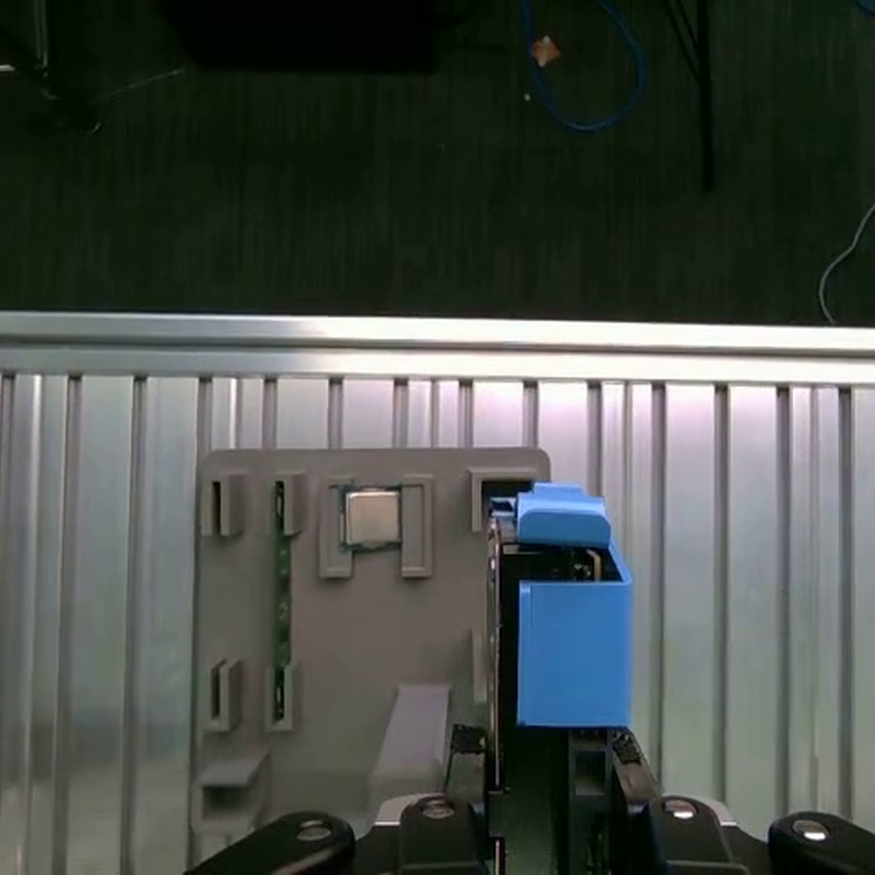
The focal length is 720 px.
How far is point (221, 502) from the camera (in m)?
0.409
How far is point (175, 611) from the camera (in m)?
0.430
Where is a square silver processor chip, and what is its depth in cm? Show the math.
Location: (370, 509)
Edge pixels: (372, 489), (372, 547)
Size in the image = 547 - 489 = 58 px
Real size ≈ 3.4 cm
Depth = focal length × real size / size in the image = 720 × 3.4 / 58 = 42.2 cm
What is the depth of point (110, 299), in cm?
125.4
